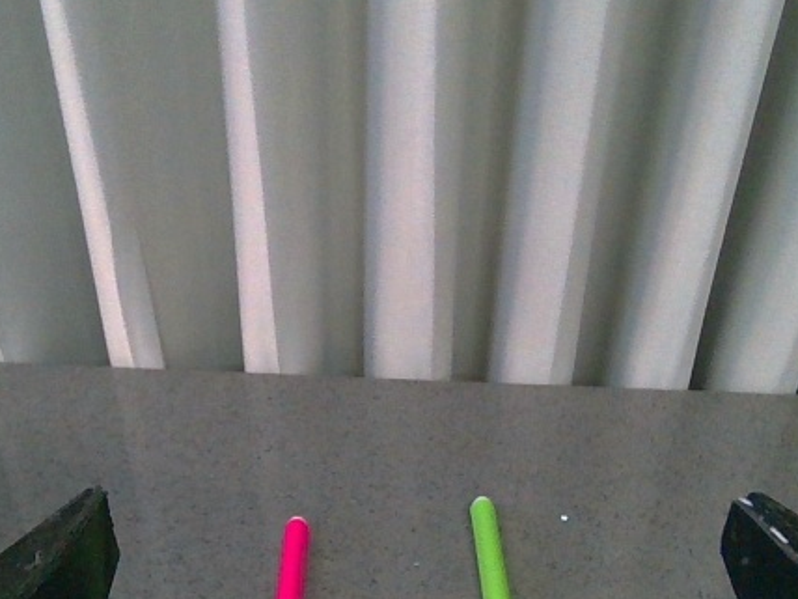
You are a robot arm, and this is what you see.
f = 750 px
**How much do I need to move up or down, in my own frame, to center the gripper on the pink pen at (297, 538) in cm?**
Down 25.9 centimeters.

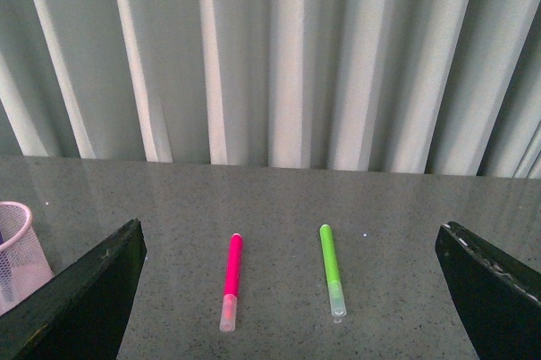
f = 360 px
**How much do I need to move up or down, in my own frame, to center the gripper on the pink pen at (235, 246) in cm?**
Down 25.8 centimeters.

